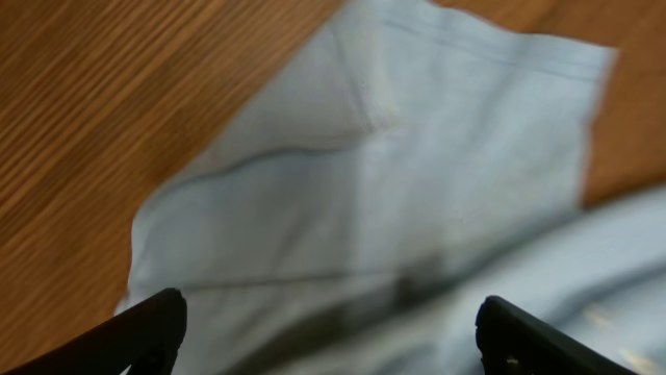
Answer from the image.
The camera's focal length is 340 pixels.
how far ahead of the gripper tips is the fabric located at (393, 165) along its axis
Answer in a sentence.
Along the gripper's pointing direction, the fabric located at (393, 165) lies ahead of the fingertips by 9.5 centimeters.
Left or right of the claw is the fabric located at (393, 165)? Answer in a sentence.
To line up with the fabric located at (393, 165), the gripper must shift right.
